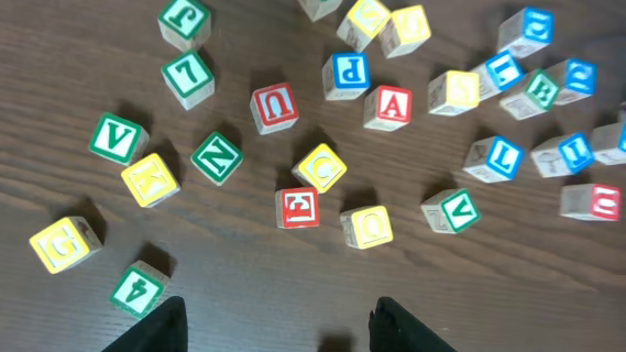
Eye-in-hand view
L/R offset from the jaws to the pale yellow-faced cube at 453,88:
Right: 153 mm.
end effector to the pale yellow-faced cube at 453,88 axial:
245 mm.
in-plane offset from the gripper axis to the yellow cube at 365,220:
Right: 72 mm and down: 75 mm.
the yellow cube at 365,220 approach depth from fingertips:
177 mm.
